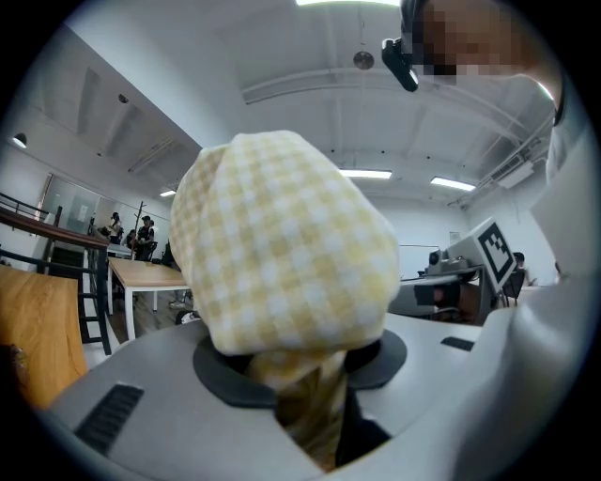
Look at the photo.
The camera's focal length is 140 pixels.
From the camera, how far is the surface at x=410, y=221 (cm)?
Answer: 315 centimeters
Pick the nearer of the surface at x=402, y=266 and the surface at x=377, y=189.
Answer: the surface at x=402, y=266
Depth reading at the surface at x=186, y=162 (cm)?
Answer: 296 centimeters
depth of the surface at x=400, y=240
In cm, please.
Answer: 312 centimeters
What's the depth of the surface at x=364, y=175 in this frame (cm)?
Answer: 240 centimeters
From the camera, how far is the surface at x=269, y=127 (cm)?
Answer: 222 centimeters
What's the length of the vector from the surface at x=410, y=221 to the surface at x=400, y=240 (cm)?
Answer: 65 centimeters
